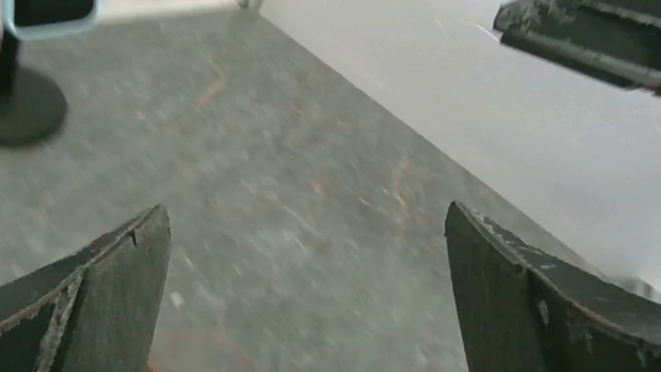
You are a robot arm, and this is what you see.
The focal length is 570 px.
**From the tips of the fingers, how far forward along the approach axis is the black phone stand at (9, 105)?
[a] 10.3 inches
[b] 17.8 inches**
a

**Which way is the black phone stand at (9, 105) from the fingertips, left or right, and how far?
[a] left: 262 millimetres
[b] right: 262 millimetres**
a

